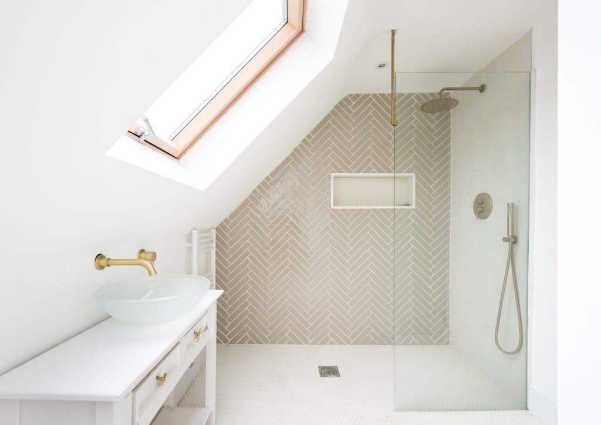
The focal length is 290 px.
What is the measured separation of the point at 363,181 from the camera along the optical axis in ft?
9.03

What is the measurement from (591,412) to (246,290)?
2.56 m

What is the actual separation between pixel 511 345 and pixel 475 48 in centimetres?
198

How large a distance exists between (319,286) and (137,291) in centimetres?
173

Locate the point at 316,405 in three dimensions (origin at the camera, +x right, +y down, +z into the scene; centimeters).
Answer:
(10, 123, 182)

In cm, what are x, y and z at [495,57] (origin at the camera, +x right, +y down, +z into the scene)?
(143, -113, 209)

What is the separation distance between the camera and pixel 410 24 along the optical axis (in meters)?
1.74

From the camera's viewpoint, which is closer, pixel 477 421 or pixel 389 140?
pixel 477 421

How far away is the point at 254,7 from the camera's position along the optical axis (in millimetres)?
1393

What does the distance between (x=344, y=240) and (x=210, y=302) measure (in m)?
1.51

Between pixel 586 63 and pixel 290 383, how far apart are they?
7.44ft

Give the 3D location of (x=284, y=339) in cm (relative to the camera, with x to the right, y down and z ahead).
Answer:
(-15, 120, 269)

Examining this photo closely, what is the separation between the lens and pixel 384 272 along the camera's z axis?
270cm

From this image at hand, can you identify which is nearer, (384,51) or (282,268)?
(384,51)

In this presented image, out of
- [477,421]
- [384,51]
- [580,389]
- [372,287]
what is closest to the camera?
[580,389]

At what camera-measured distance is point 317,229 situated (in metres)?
2.70

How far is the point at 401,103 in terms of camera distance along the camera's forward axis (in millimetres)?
1844

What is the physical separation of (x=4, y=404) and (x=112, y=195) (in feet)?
1.99

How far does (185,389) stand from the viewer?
198cm

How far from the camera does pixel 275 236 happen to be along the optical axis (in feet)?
8.87

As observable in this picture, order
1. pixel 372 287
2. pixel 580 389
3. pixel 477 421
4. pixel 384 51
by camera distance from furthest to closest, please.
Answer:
pixel 372 287 > pixel 384 51 > pixel 477 421 > pixel 580 389

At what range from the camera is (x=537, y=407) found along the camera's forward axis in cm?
171

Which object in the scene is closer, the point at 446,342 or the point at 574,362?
the point at 574,362
